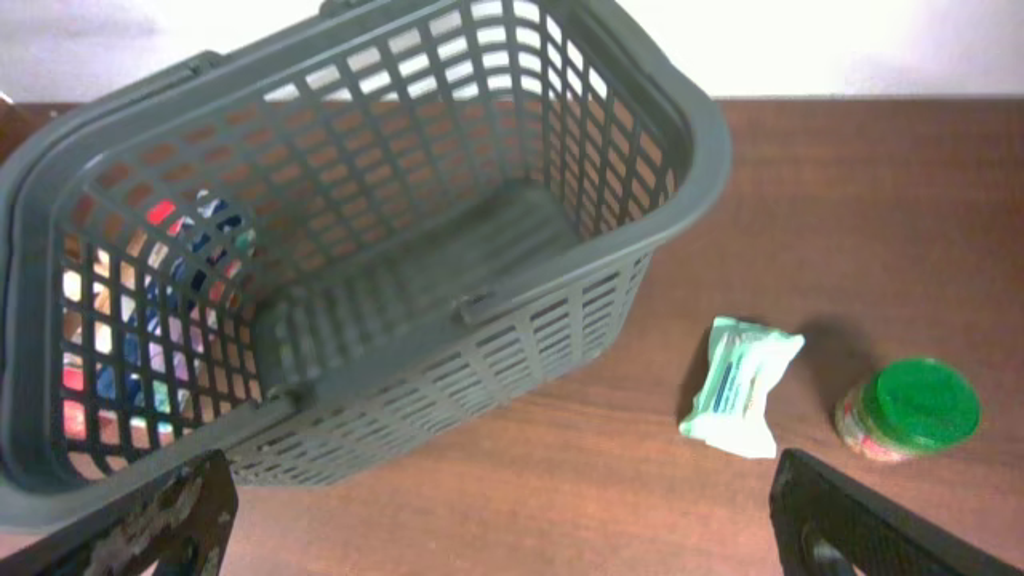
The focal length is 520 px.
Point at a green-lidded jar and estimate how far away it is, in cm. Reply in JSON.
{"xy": [904, 407], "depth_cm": 37.9}
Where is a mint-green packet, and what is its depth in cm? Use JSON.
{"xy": [740, 384], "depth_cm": 44.7}
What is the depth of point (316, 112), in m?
0.447
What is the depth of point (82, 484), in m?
0.264
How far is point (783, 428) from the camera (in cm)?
46.4
